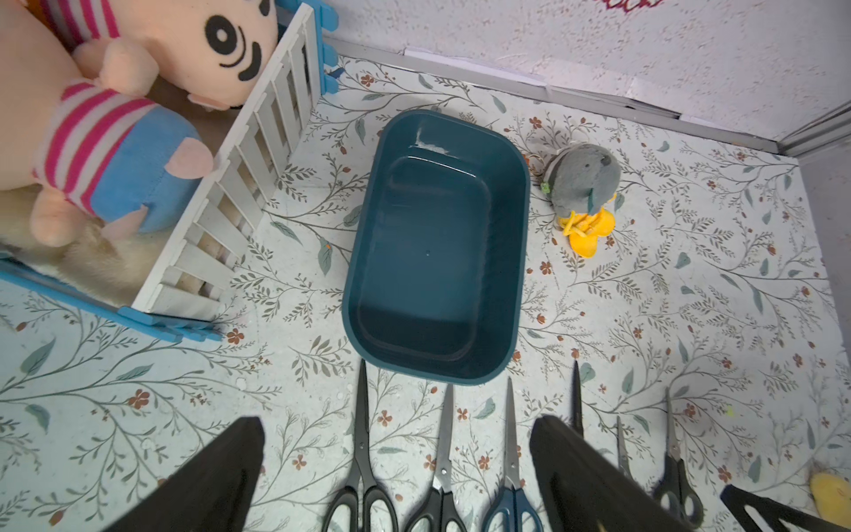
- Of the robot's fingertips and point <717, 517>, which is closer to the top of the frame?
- the robot's fingertips
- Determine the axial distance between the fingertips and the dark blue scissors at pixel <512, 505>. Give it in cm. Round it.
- 10 cm
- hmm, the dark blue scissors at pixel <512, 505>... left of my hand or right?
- right
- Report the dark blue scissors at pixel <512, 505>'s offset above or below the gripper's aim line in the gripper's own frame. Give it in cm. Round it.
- down: 25 cm
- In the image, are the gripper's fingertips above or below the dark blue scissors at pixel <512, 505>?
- above
